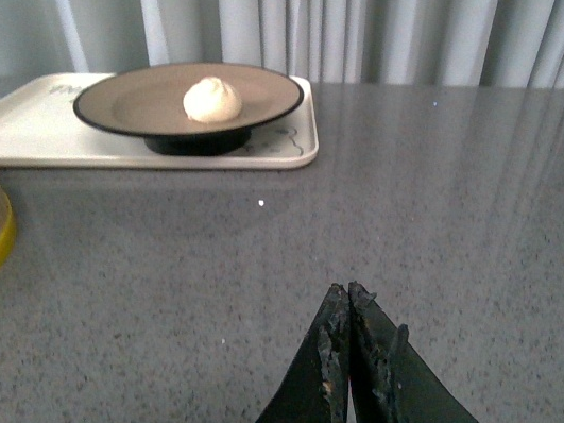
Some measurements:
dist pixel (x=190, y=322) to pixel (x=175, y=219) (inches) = 4.4
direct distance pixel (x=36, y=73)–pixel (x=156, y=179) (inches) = 18.2
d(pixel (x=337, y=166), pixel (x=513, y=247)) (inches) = 7.0
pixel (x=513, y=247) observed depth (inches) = 12.0
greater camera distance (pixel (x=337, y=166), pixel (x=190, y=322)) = pixel (x=337, y=166)
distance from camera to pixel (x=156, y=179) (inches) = 15.5
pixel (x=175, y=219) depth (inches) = 13.3
